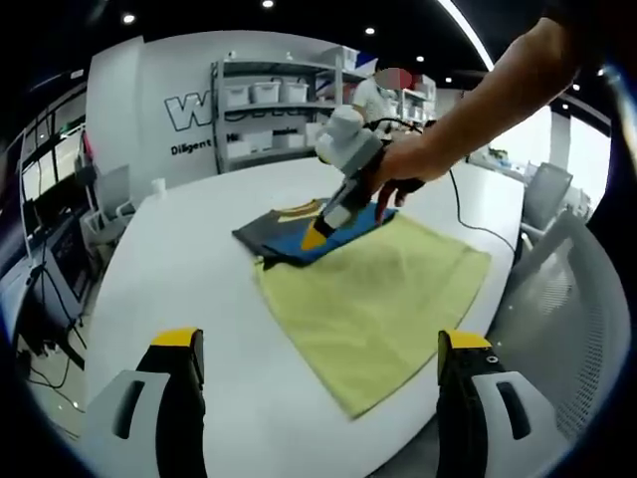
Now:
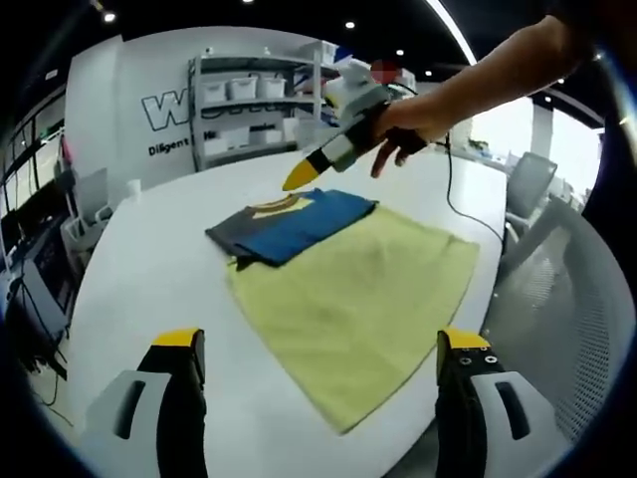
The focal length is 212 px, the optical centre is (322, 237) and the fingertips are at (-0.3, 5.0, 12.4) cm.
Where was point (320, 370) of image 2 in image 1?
[338, 362]
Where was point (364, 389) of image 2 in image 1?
[376, 380]
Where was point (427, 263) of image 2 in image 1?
[441, 270]
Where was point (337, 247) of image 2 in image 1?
[358, 251]
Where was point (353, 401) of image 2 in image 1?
[365, 390]
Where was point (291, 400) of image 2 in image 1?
[308, 388]
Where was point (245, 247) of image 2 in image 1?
[271, 248]
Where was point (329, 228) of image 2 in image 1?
[351, 234]
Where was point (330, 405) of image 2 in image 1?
[344, 393]
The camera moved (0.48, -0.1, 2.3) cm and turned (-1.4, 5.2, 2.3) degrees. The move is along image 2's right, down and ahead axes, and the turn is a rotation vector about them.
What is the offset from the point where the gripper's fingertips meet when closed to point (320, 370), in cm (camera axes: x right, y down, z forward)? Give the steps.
In image 1: (338, 362)
Lens distortion: too large to triangulate
Depth by eye ≈ 15.9 cm
Right of the camera ≈ -0.1 cm
Down from the camera ≈ 11.6 cm
Offset = (right, down, depth) − fingertips = (-0.1, 11.6, 15.9) − (-0.3, 5.0, 12.4) = (0.2, 6.6, 3.5) cm
If I closed now, would that point be between the fingertips? no
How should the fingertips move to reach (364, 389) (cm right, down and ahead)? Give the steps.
In image 1: (376, 380)
Lens distortion: too large to triangulate
Depth by eye ≈ 14.1 cm
Right of the camera ≈ 3.5 cm
Down from the camera ≈ 12.7 cm
Offset = (right, down, depth) − fingertips = (3.5, 12.7, 14.1) − (-0.3, 5.0, 12.4) = (3.8, 7.7, 1.7) cm
If I closed now, would that point be between the fingertips? no
